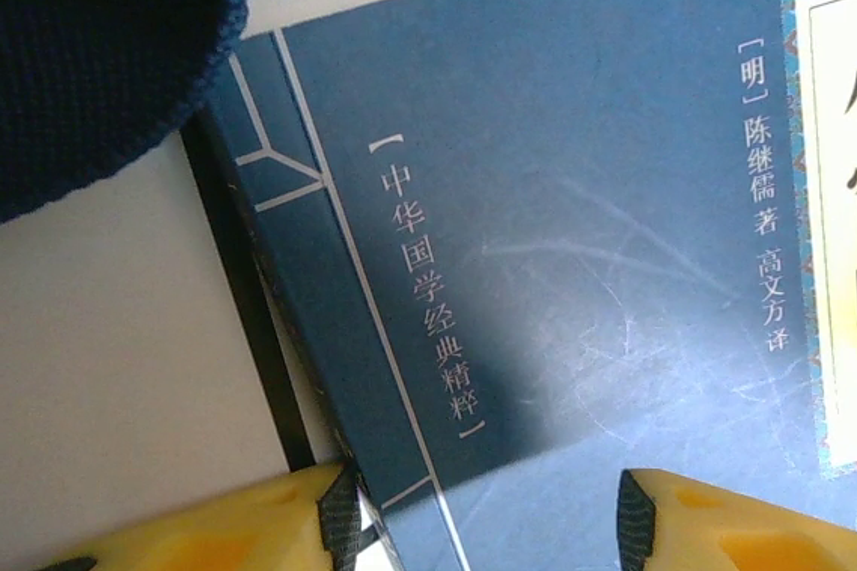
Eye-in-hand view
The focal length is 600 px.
Is the book right of the gripper or left of it?
A) left B) right

B

Forward gap along the gripper's pointing direction between gripper tips and the book?

1.8 centimeters

Looking at the wrist feed, should the fingers be moved up or down to point at the book?
A) down B) up

B

